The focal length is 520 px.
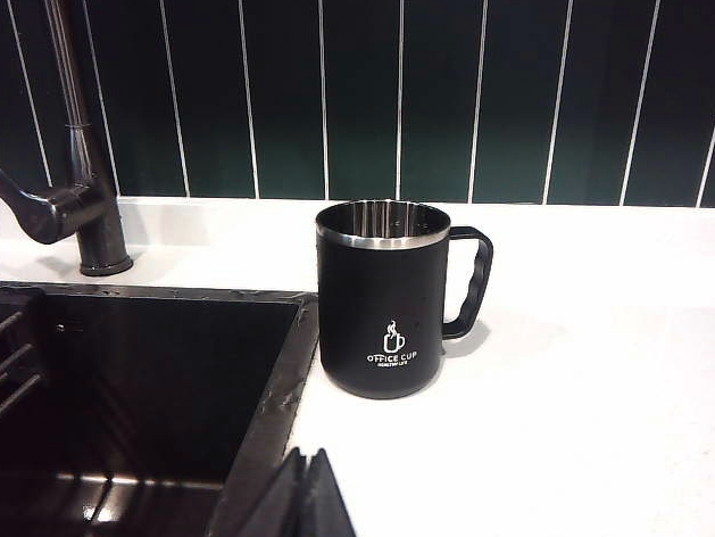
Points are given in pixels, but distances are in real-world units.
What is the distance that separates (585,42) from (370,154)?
8.94 inches

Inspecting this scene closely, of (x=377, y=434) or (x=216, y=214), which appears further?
(x=216, y=214)

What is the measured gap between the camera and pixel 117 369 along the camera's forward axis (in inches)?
19.20

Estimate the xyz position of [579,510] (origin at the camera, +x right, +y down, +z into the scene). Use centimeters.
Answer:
(10.8, 11.7, 25.1)

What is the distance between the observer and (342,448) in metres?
0.293

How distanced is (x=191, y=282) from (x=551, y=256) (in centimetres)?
37.2

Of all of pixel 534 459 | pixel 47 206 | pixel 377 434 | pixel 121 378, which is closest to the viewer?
pixel 534 459

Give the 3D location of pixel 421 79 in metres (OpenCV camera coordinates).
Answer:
(0.062, -0.185, 0.507)

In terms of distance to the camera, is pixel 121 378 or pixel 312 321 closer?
pixel 312 321

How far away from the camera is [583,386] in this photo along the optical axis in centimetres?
34.2

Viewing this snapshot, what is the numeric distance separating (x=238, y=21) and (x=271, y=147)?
0.399 feet

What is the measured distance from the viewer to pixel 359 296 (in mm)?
301

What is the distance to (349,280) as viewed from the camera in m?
0.301

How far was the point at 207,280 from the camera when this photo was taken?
1.656 feet

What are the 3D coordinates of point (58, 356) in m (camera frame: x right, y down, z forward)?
(-0.276, 0.081, 0.482)

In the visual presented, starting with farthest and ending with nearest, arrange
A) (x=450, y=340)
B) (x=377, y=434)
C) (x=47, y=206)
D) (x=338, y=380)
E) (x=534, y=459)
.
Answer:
1. (x=47, y=206)
2. (x=450, y=340)
3. (x=338, y=380)
4. (x=377, y=434)
5. (x=534, y=459)

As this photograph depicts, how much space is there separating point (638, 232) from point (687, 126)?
0.362 ft

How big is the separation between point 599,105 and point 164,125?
44.1cm

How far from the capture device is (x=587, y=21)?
1.561 feet

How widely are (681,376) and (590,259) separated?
214 mm

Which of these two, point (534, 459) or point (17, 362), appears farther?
point (17, 362)

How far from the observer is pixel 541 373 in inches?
14.06

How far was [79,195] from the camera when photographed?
470 mm
